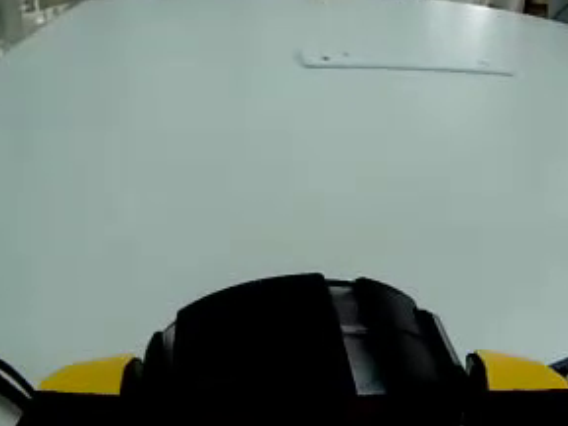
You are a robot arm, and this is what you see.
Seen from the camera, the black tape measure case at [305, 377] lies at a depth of 8cm.
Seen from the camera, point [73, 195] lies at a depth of 26cm.
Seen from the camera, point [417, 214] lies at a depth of 25cm.
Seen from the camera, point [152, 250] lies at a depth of 22cm.
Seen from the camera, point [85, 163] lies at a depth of 29cm.
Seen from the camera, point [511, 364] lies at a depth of 9cm.
